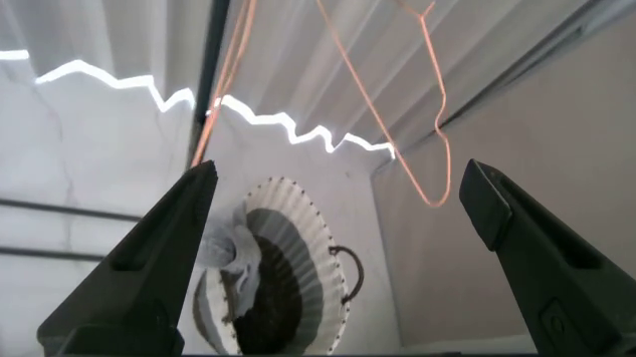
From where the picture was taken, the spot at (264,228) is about 107.8 cm away.
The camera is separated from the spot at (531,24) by 107.4 cm.
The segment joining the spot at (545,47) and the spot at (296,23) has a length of 87.6 cm.
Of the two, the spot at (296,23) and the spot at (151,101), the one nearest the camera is the spot at (296,23).
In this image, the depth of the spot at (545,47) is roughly 113.2 cm.
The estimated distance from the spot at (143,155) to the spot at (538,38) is 148.8 cm.
